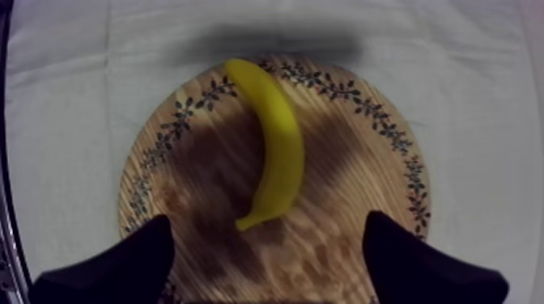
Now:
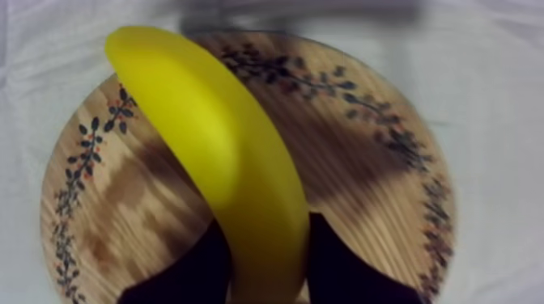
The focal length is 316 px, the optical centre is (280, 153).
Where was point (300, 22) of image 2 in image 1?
[328, 53]
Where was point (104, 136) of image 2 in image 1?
[195, 111]
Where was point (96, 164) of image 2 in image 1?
[185, 131]
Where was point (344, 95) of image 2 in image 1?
[353, 98]
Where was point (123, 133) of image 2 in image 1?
[210, 110]
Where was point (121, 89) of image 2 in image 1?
[212, 81]
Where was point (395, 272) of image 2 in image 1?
hidden
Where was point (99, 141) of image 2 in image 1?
[191, 114]
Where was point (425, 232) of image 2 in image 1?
[408, 196]
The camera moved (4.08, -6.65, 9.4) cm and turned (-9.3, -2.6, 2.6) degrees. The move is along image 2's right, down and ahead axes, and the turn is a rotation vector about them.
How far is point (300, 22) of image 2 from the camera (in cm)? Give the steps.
Match in image 1: (328, 53)
Lens distortion: too large to triangulate
Depth ≈ 17.0 cm
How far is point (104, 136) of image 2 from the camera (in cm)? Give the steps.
Match in image 1: (195, 111)
Lens distortion: too large to triangulate
Depth ≈ 17.0 cm
